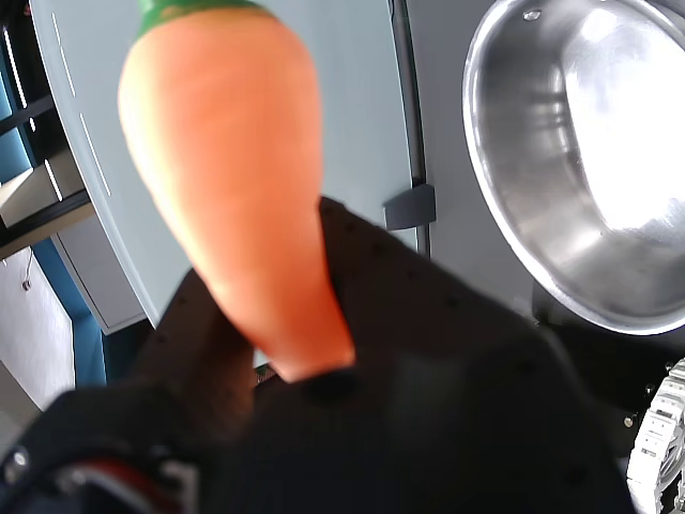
the surface at (29, 189)/the surface at (576, 263) farther from lens	The surface at (29, 189)
viewer distance to the surface at (112, 345)	484.9 cm
the surface at (351, 42) camera distance	45.6 cm
measured depth of the surface at (566, 268)	29.9 cm
Distance (the surface at (351, 42), the surface at (566, 268))	32.4 cm
the surface at (608, 47) distance from viewpoint	24.9 cm
the surface at (406, 148) depth (from camera)	55.4 cm
